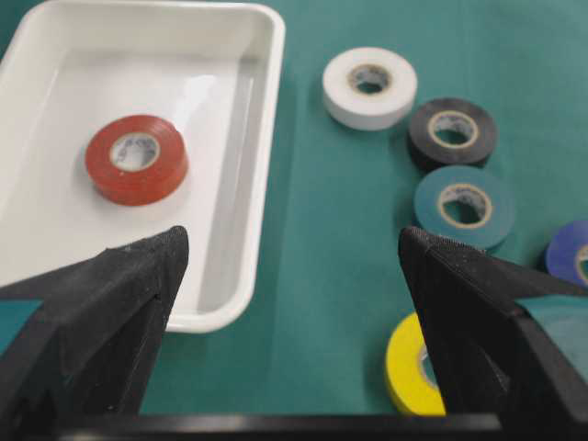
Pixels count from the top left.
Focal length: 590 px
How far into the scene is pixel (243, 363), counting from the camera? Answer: Roughly 375 millimeters from the viewpoint.
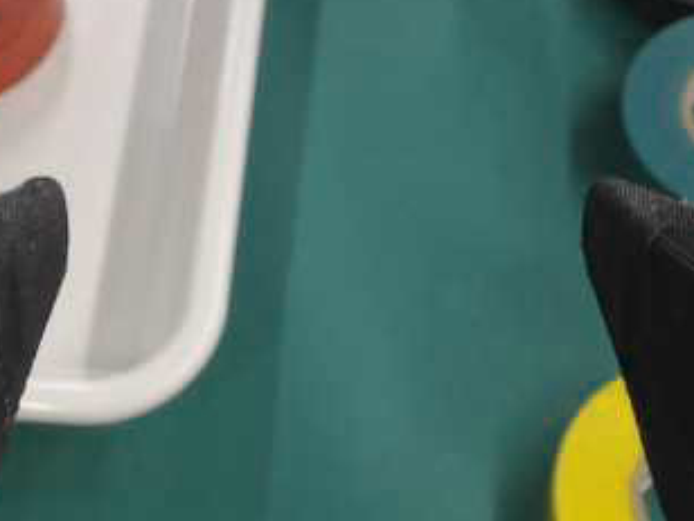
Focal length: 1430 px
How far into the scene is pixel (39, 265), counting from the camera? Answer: Roughly 154 millimeters from the viewpoint.
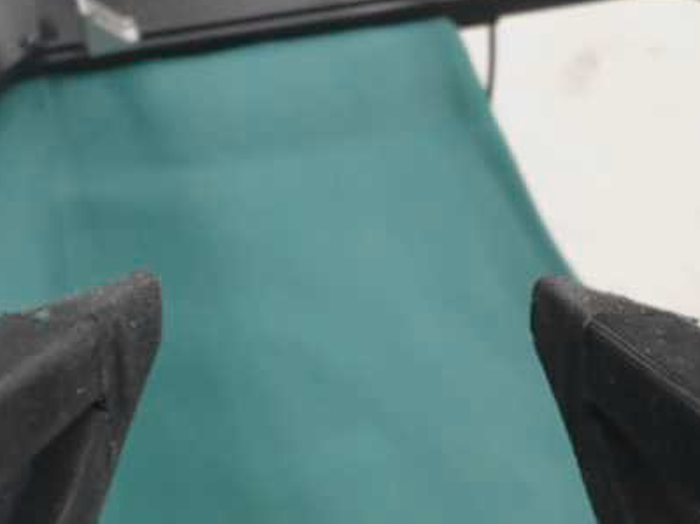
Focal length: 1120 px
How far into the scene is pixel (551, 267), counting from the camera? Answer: Roughly 548 millimeters from the viewpoint.
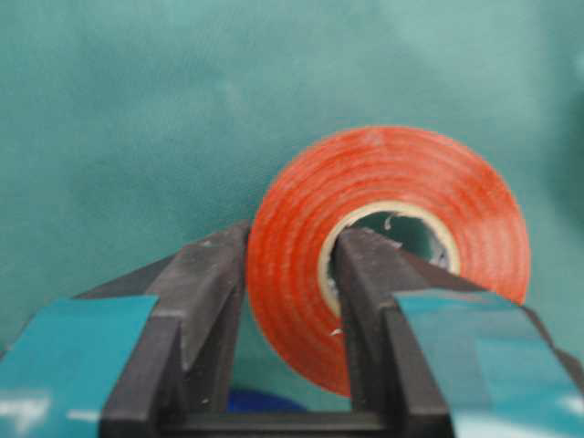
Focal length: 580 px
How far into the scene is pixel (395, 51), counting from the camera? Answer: Roughly 187 millimeters from the viewpoint.
